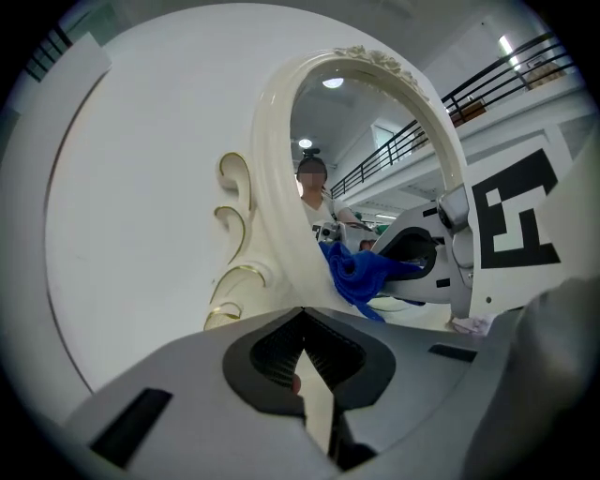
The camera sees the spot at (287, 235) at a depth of 149 millimetres.
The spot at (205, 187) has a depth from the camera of 139 millimetres.
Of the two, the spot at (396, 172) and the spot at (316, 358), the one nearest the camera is the spot at (316, 358).
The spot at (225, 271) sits 143 millimetres from the camera.
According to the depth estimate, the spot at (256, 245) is 147 millimetres from the camera.
